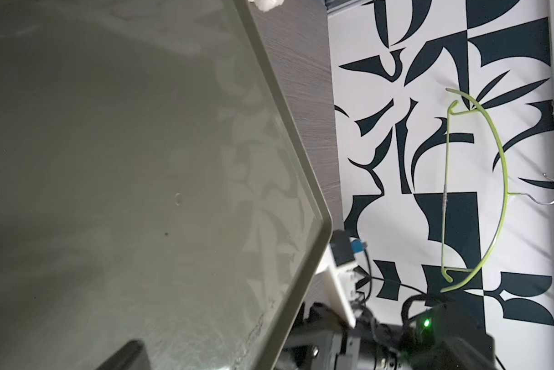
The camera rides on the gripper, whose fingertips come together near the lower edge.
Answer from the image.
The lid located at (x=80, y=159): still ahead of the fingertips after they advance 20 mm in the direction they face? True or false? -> true
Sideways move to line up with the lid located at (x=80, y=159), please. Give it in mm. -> left 74 mm
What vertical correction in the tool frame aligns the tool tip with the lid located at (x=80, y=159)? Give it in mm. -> up 47 mm
